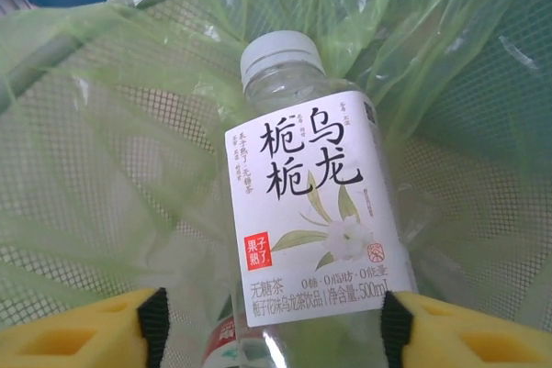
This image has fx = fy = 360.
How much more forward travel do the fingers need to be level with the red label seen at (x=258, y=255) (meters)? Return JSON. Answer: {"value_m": 0.037}
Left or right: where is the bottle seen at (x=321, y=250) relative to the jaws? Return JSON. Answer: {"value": "right"}
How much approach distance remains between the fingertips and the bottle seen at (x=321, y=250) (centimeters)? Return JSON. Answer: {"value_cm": 3.1}
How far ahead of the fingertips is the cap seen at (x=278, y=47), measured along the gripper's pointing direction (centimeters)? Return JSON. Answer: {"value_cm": 10.7}
